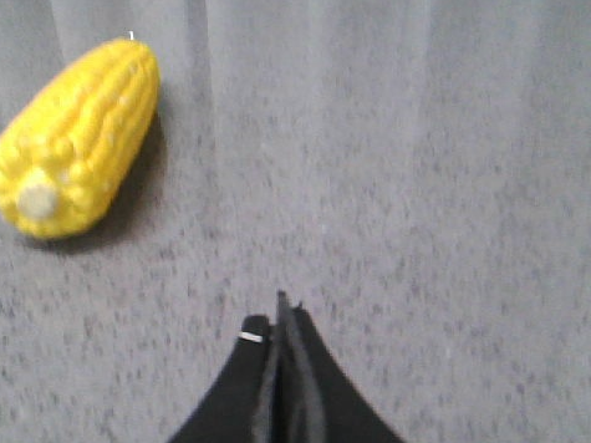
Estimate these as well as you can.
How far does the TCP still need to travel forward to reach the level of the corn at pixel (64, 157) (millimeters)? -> 121
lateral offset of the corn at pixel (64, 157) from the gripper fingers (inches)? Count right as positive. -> -3.2
